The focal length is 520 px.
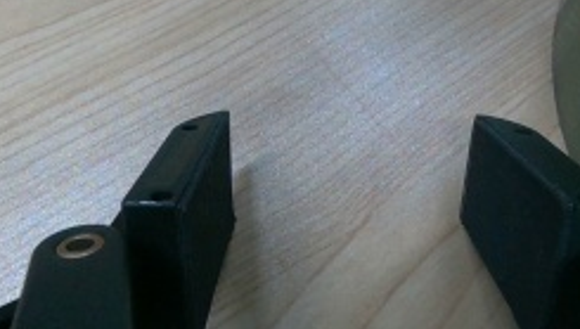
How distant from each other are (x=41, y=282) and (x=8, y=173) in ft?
0.204

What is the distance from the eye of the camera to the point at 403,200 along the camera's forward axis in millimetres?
110

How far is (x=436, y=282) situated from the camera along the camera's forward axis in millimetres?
104

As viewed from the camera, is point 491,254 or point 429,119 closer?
point 491,254

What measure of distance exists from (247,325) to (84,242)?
0.139ft

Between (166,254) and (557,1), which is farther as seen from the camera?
(557,1)

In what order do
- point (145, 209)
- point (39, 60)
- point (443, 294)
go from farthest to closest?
point (39, 60)
point (443, 294)
point (145, 209)

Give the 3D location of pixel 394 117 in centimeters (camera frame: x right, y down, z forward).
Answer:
(2.4, -1.1, 11.7)

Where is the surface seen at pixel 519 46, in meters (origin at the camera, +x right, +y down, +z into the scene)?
(0.057, -0.029, 0.124)

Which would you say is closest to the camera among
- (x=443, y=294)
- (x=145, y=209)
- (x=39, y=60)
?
(x=145, y=209)

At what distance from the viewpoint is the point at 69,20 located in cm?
12.8

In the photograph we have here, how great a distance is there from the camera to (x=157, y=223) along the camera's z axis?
6.9 centimetres

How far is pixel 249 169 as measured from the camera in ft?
0.371

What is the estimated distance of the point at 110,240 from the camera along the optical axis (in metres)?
0.069

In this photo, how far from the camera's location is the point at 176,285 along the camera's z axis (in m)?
0.072

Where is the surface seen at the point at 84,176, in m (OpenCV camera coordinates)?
(-0.045, 0.002, 0.113)

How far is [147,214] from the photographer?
2.71 inches

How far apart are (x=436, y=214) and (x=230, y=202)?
4.3 cm

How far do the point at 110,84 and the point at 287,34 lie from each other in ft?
0.145

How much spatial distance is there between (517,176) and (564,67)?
0.053 metres

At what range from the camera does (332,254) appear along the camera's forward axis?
0.106 m

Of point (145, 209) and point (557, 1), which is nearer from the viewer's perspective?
point (145, 209)

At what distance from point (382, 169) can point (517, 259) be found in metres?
0.041
